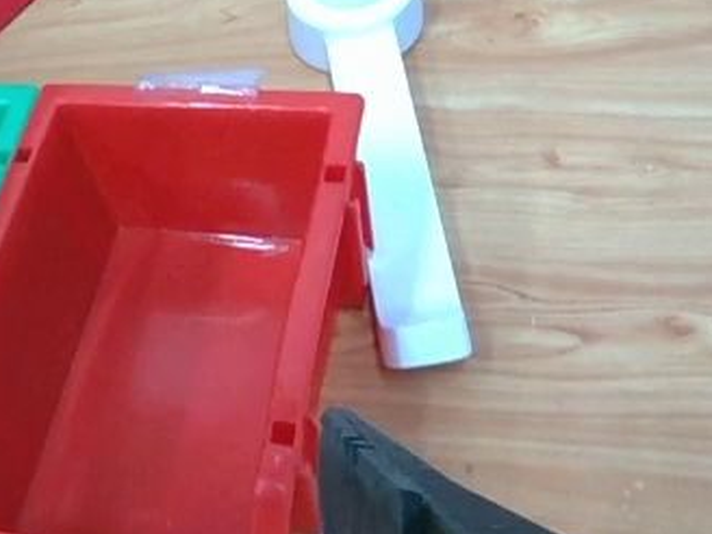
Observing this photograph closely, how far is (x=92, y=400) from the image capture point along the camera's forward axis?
0.347 meters

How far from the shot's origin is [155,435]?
33.8cm

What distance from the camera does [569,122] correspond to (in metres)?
0.402

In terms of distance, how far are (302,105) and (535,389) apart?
0.126 meters

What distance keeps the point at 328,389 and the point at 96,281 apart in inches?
4.16

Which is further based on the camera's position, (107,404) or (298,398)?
(107,404)

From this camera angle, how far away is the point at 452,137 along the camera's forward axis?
404 millimetres

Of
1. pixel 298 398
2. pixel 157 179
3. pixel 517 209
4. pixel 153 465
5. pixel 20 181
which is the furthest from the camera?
pixel 517 209

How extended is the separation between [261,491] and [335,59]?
0.218 metres

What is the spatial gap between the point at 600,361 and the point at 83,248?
7.56 inches

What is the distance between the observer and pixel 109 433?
0.339 metres

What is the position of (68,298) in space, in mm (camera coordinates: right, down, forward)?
(-111, 12, 348)

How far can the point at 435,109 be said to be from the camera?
1.355ft

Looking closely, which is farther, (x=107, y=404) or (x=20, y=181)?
(x=107, y=404)

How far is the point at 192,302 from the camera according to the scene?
36.8 centimetres

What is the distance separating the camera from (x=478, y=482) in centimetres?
32.3

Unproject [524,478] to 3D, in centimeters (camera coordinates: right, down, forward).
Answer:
(5.3, 7.0, 32.3)

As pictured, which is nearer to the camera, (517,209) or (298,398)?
(298,398)

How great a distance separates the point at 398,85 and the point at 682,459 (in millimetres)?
175

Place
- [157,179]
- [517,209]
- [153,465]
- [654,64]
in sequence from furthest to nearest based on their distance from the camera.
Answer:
[654,64], [517,209], [157,179], [153,465]

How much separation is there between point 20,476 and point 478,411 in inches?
6.45

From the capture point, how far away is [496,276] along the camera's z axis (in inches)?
14.42

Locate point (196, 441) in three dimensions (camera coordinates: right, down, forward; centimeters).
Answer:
(-5.8, 6.4, 33.6)
